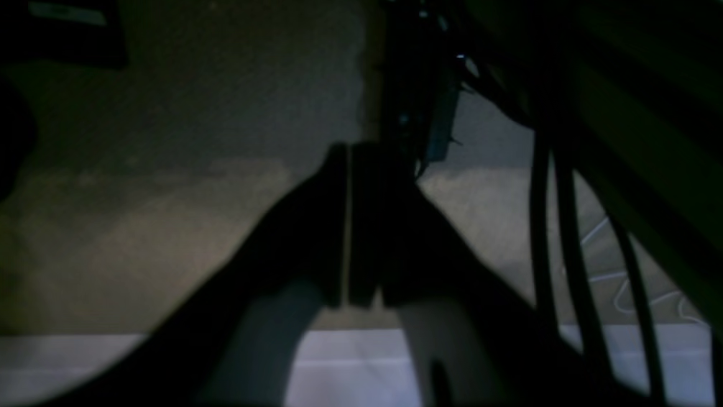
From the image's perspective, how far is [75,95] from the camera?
0.522 m

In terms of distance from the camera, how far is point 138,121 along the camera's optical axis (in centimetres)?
54.8

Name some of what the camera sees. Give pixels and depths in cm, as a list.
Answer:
- grey-beige carpeted floor [192,116]: 54.9 cm

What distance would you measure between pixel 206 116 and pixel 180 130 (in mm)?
47

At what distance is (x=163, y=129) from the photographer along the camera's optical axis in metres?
0.557

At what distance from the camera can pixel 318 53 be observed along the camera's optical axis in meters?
0.507

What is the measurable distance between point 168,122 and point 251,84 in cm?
13.7

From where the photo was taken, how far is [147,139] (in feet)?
1.854

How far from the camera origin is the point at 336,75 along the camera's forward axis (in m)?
0.525

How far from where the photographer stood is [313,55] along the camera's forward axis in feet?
1.668

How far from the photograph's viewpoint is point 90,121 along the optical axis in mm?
544

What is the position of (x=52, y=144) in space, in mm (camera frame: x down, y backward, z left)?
(-86, -562, 453)

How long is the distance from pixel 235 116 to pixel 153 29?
143 mm

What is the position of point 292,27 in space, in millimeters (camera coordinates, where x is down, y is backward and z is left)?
(-221, -487, 86)

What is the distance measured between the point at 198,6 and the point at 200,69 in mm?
78
